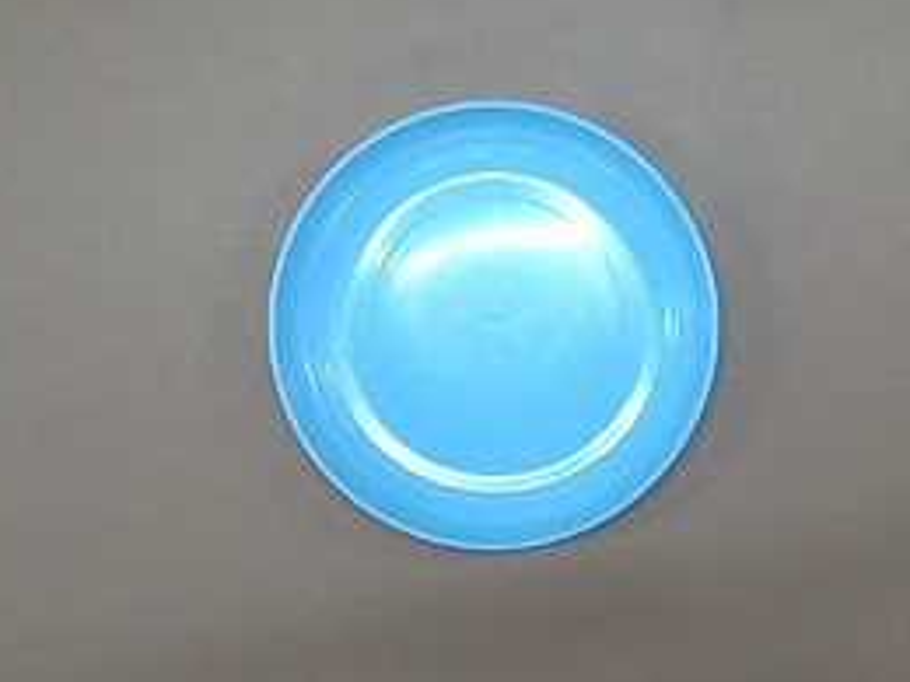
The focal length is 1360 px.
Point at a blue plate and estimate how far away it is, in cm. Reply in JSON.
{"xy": [495, 281], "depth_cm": 60.8}
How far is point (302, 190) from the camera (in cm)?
61.7
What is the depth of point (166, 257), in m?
0.618
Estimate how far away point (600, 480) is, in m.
0.601
